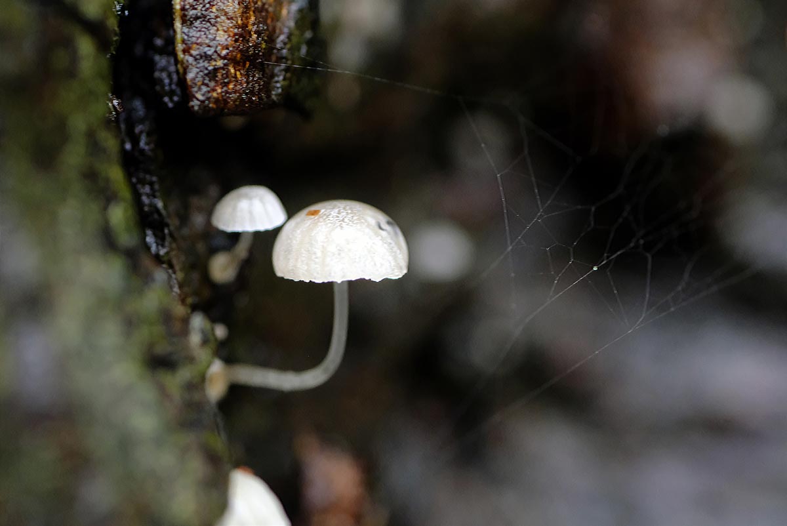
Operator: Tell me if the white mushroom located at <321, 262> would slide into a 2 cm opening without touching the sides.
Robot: yes
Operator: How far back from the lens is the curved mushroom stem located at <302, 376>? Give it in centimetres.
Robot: Maybe 4.7 cm.
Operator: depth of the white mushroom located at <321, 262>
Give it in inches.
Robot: It's about 1.5 in away.
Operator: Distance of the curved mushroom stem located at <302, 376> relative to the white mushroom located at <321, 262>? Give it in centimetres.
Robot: About 1.2 cm apart.
